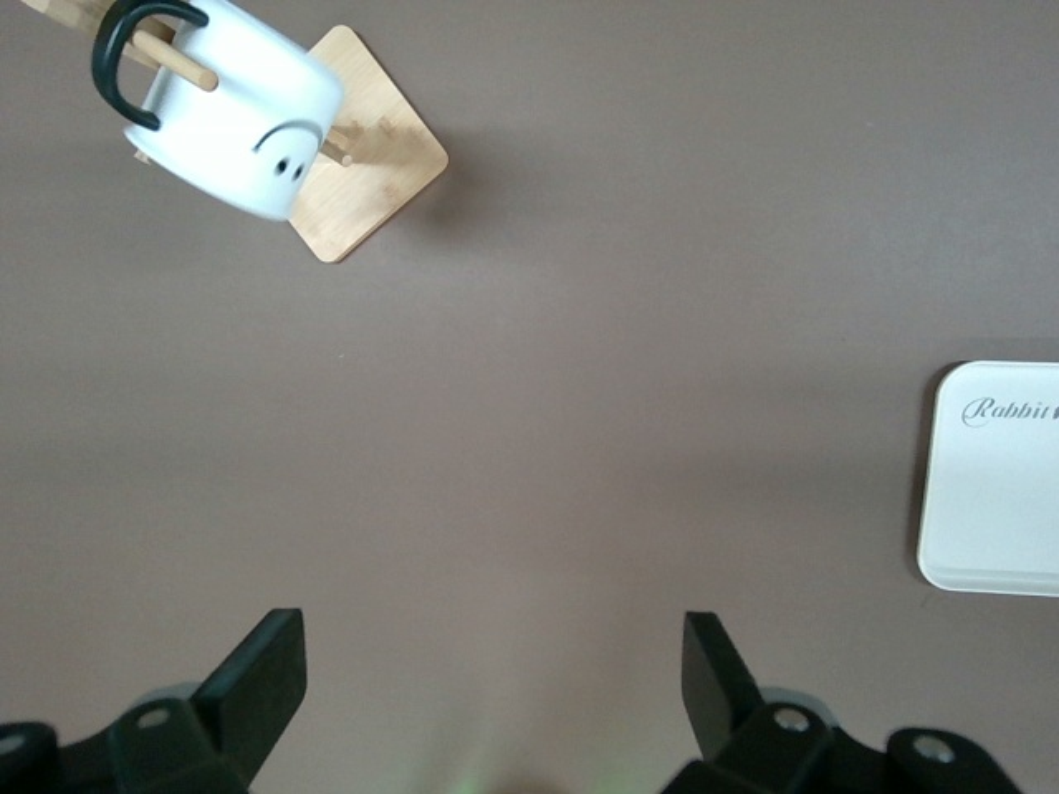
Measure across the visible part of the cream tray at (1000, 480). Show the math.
True span ≈ 22.3 cm
Edge pixels: (987, 361), (987, 593)
Span in the image = 593 - 361 = 232 px
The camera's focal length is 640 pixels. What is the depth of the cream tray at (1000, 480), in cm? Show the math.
Depth = focal length × true span / span in the image = 640 × 22.3 / 232 = 61.5 cm
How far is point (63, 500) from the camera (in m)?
0.708
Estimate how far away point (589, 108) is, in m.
0.585
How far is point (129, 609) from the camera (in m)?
0.721
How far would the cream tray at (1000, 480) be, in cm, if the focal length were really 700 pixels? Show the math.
Depth = focal length × true span / span in the image = 700 × 22.3 / 232 = 67.3 cm
